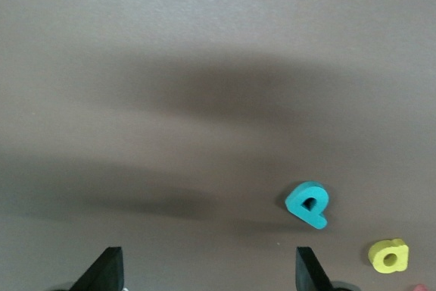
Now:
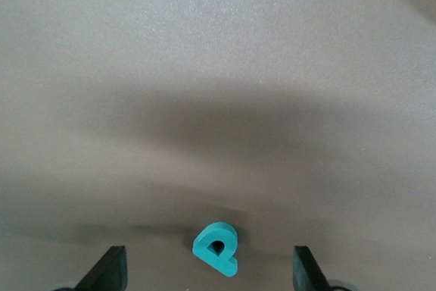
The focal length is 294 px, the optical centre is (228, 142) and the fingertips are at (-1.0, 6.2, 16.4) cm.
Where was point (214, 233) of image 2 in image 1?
[308, 191]
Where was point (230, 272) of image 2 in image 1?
[320, 225]
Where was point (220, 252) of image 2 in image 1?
[311, 207]
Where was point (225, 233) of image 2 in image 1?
[316, 190]
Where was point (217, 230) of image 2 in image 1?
[310, 189]
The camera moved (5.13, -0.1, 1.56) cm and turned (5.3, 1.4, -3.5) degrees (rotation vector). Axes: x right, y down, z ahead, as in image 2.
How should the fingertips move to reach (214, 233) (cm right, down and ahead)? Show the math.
Match in image 1: (308, 191)
Lens distortion: small
Without the rotation = (308, 191) rotated by (-5.3, -1.4, 3.5) degrees = (298, 224)
Shift in x = 298 − 214 = 84 px
Pixels from centre = 298 − 228 = 70 px
Depth = (focal length × move right − pixels from centre × move ahead) / shift = (294 × 5.13 − 70 × 1.56) / 84 = (1508.22 − 109.2) / 84 = 1399.02 / 84 = 16.7 cm
Right of the camera = (x − centre x) × depth / focal length = (214 − 228) × 16.7 / 294 = -0.8 cm
Down from the camera = (y − centre y) × depth / focal length = (233 − 142) × 16.7 / 294 = 5.2 cm
From the fingertips = (right, down, depth) − fingertips = (-0.8, 5.2, 16.7) − (-1.0, 6.2, 16.4) = (0.2, -1.0, 0.3) cm
Between the fingers? maybe
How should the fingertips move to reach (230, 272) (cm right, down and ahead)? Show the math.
Match in image 1: (320, 225)
Lens distortion: small
Without the rotation = (320, 225) rotated by (-5.3, -1.4, 3.5) degrees = (309, 260)
Shift in x = 309 − 230 = 79 px
Pixels from centre = 309 − 228 = 81 px
Depth = (focal length × move right − pixels from centre × move ahead) / shift = (294 × 5.13 − 81 × 1.56) / 79 = (1508.22 − 126.36) / 79 = 1381.86 / 79 = 17.5 cm
Right of the camera = (x − centre x) × depth / focal length = (230 − 228) × 17.5 / 294 = 0.1 cm
Down from the camera = (y − centre y) × depth / focal length = (272 − 142) × 17.5 / 294 = 7.7 cm
From the fingertips = (right, down, depth) − fingertips = (0.1, 7.7, 17.5) − (-1.0, 6.2, 16.4) = (1.1, 1.5, 1.1) cm
Between the fingers? maybe
